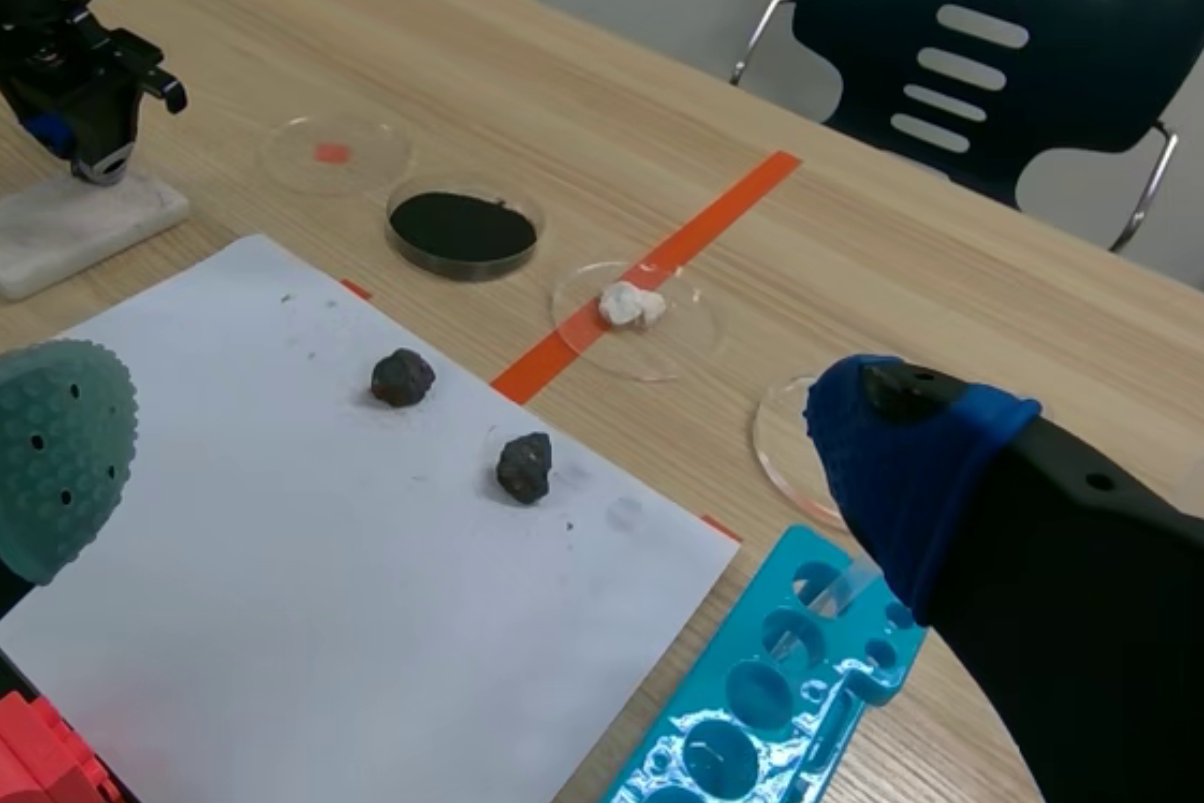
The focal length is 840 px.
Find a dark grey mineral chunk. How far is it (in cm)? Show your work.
Location: (526, 458)
Edge pixels: (523, 439), (523, 503)
Size in pixels = 503 - 439 = 64 px
Actual size ≈ 2.7 cm
Depth = focal length · actual size / size in pixels = 840 · 2.7 / 64 = 35.4 cm
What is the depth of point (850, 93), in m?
1.178
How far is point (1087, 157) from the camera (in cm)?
125.6
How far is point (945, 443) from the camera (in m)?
0.089
